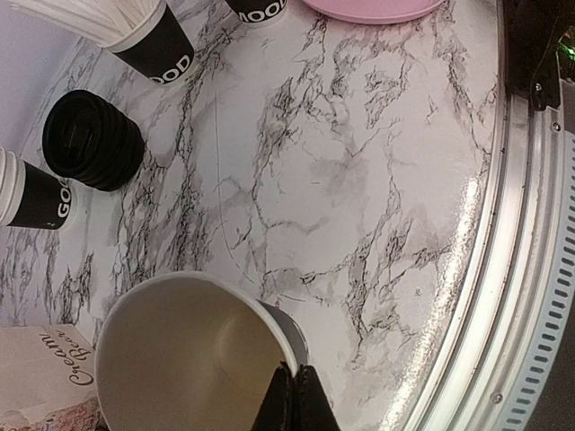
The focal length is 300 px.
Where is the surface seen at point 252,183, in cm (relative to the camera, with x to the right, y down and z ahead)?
(-3.8, -3.6, 28.1)

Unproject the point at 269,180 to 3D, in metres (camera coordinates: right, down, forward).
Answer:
(-0.022, -0.038, 0.278)

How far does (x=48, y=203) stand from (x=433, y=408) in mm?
463

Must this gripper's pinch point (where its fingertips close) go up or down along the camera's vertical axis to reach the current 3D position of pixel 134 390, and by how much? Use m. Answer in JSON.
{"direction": "down", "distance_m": 0.022}

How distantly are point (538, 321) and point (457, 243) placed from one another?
115 millimetres

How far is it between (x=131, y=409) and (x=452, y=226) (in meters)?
0.26

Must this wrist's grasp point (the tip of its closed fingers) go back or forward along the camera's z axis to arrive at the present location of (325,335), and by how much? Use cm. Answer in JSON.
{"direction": "forward", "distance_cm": 15.1}

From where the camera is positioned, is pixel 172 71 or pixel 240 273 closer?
pixel 240 273

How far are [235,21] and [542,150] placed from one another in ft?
1.27

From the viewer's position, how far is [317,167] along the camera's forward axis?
0.888 feet

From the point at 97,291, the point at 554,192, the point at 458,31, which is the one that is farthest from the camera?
the point at 97,291

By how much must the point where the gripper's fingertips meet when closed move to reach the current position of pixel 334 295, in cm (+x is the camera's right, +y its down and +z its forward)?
(3.4, 0.9, 15.5)

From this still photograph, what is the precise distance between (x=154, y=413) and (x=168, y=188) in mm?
239

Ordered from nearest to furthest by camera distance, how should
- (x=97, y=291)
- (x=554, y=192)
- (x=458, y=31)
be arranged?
(x=554, y=192) < (x=458, y=31) < (x=97, y=291)

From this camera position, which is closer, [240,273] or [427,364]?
[427,364]

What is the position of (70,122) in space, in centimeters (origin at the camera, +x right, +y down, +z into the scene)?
(-23.6, -10.5, 25.1)

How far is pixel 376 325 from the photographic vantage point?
236mm

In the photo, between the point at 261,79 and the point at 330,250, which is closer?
the point at 330,250

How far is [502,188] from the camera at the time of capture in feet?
0.76

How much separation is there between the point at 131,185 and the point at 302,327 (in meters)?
0.24

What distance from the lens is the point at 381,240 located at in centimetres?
24.8

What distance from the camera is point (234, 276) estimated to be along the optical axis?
27.0 centimetres

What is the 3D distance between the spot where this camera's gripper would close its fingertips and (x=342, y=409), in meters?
0.18

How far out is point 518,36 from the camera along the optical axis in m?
0.23

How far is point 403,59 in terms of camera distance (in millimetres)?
272

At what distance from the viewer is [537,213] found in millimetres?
221

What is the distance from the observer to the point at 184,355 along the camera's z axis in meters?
0.14
